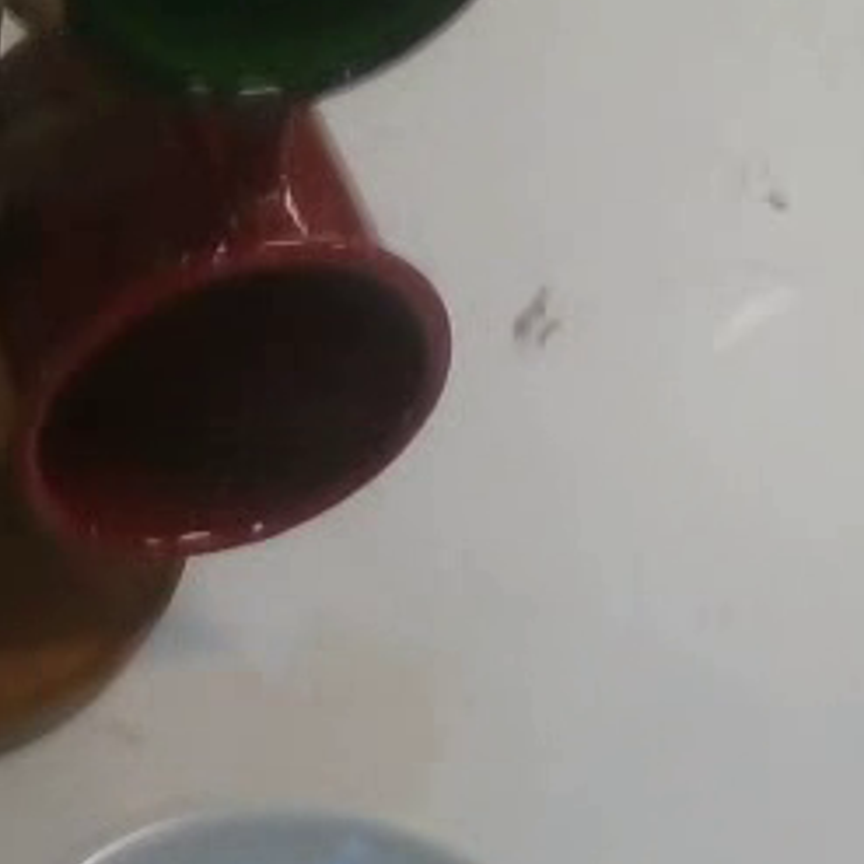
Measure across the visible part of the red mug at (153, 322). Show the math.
Actual span ≈ 8.8 cm
Edges: (3, 347), (428, 279)
Span in pixels = √((428 - 3)² + (347 - 279)²) = 430 px
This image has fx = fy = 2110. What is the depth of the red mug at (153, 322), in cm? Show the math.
Depth = focal length × actual span / span in pixels = 2110 × 8.8 / 430 = 43.2 cm
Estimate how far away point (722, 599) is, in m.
0.566
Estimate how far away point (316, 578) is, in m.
0.546
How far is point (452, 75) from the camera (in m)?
0.663
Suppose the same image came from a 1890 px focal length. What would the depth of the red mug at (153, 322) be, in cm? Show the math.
Depth = focal length × actual span / span in pixels = 1890 × 8.8 / 430 = 38.7 cm
